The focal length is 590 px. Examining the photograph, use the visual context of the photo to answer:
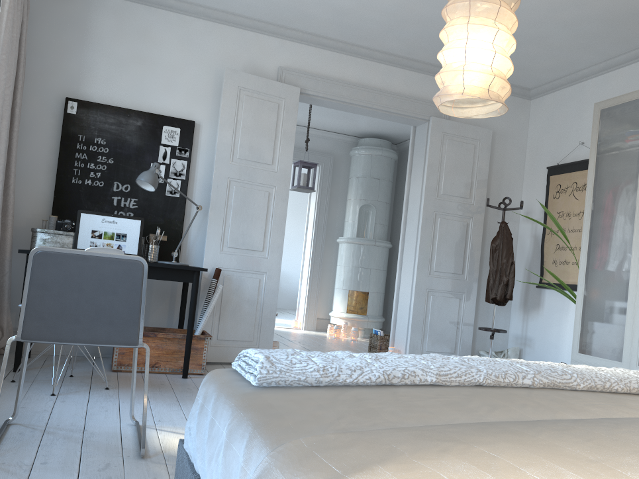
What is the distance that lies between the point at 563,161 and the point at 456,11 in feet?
10.7

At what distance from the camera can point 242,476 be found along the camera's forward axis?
93cm

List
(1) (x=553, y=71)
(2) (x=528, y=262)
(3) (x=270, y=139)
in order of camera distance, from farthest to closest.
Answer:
1. (2) (x=528, y=262)
2. (1) (x=553, y=71)
3. (3) (x=270, y=139)

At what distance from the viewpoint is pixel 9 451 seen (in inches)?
88.1

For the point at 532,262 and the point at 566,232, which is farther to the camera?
the point at 532,262

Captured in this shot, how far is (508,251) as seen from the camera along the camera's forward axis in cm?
518

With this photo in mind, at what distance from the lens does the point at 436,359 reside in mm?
1542

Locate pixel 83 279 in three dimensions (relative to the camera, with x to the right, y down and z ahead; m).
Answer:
(-0.90, 0.15, 2.25)

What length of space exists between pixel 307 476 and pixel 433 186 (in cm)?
480

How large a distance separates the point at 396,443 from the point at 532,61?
4.94m

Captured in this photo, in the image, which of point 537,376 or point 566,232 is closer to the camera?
point 537,376

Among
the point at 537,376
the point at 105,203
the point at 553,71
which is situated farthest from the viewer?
the point at 553,71

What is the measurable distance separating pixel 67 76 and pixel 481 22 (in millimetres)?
3260

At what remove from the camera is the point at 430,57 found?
5246 mm

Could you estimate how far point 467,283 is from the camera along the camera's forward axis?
550cm

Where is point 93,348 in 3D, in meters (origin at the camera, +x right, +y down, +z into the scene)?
(-1.71, 0.83, 4.45)

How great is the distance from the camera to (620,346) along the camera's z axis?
5.68 meters

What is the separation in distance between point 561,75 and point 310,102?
2.28 m

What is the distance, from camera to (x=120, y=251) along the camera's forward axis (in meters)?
3.36

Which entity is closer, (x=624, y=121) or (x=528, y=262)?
(x=528, y=262)

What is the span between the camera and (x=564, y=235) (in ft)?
14.5

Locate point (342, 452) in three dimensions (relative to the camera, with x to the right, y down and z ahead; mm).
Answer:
(32, 307, 836)

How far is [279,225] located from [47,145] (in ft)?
6.06
